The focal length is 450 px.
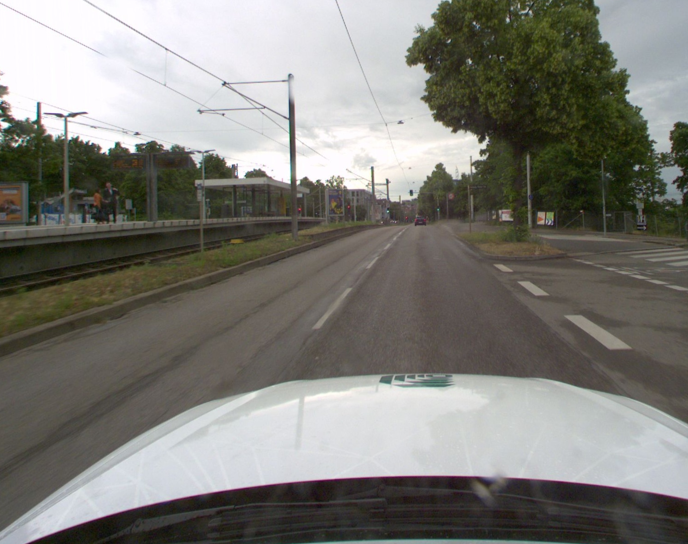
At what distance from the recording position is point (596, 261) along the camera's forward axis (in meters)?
11.7

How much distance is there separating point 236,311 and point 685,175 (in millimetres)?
45120

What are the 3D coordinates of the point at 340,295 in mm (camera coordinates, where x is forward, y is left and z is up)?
(8222, -13, -384)

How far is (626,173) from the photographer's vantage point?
31.6 m

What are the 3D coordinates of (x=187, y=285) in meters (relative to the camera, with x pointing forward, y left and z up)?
(9.75, 3.04, -0.22)

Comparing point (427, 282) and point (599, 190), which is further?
point (599, 190)

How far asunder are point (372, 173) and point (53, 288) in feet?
159

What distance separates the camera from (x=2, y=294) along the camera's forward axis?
29.5ft

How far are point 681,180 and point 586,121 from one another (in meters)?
32.8

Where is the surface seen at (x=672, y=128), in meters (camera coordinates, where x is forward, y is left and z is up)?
(37.78, -32.05, 13.48)

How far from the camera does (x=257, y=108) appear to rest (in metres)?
23.9

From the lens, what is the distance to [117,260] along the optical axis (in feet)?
47.3

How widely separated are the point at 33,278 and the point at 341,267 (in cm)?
700

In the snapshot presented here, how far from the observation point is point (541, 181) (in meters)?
35.7

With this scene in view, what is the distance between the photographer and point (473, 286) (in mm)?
8415

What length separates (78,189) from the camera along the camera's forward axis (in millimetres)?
78931

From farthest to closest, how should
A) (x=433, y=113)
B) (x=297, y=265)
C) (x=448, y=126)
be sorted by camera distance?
(x=448, y=126), (x=433, y=113), (x=297, y=265)

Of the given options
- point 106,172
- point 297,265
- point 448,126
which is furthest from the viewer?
point 106,172

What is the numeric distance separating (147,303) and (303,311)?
2941mm

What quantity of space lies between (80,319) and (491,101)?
482 inches

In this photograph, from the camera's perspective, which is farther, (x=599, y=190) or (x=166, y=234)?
(x=599, y=190)

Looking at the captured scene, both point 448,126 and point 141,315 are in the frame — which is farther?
point 448,126

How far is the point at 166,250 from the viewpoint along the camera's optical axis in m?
17.3
